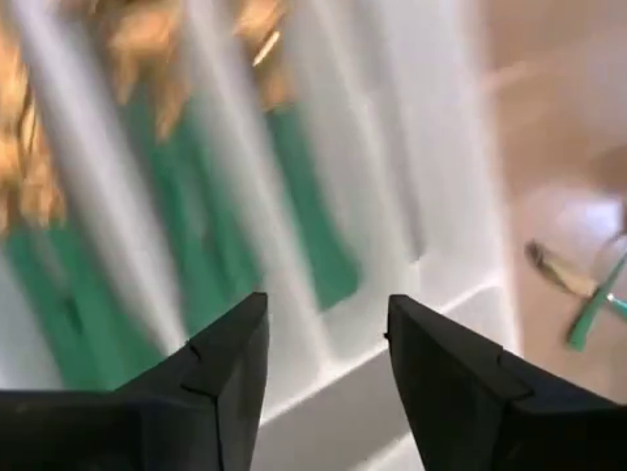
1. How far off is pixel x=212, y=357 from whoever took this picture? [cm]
7.0 centimetres
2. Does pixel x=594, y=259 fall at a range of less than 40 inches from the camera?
Yes
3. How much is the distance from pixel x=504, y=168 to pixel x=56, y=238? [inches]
10.8 inches
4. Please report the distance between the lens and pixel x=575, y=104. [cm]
32.5 centimetres
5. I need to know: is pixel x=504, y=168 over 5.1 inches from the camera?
Yes
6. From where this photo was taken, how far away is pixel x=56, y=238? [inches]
5.8 inches
